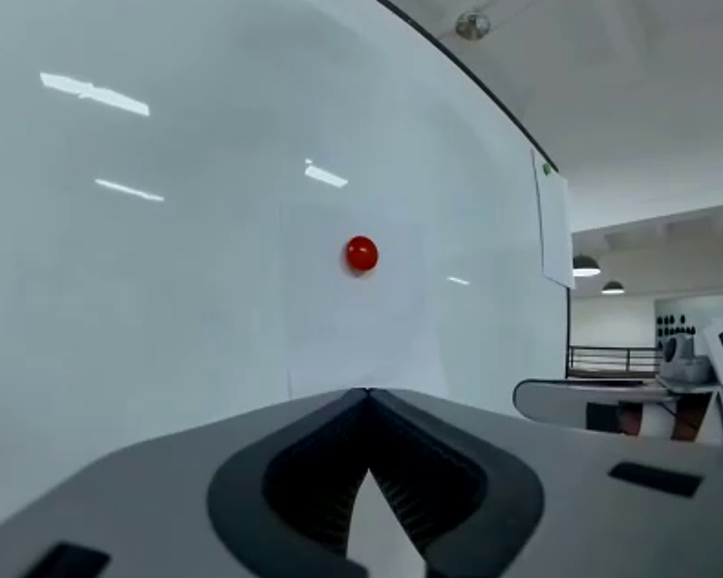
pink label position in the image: Not in view.
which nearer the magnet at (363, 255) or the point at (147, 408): The point at (147, 408).
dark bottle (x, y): Not in view.
